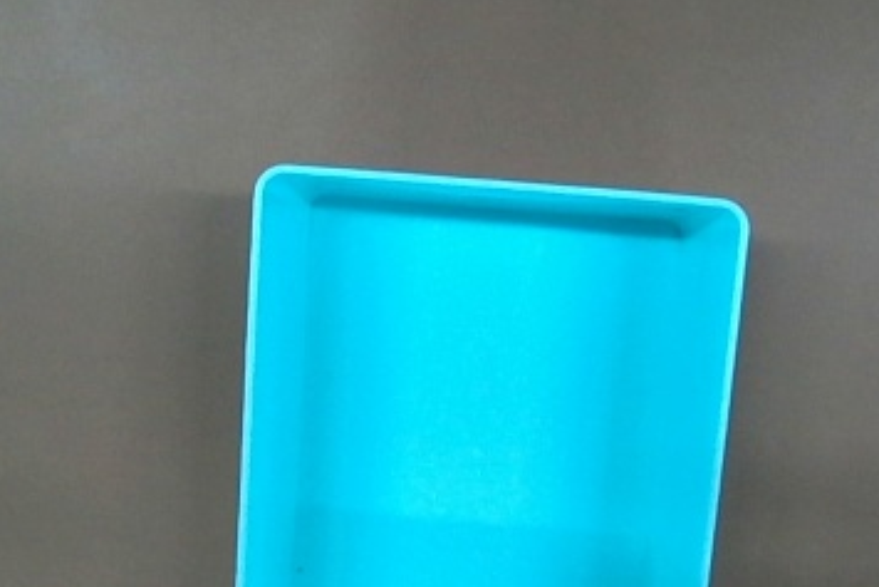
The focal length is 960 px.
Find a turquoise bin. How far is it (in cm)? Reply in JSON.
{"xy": [489, 362], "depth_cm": 57.8}
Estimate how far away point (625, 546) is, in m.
0.589
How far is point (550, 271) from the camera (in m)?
0.572
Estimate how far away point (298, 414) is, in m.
0.576
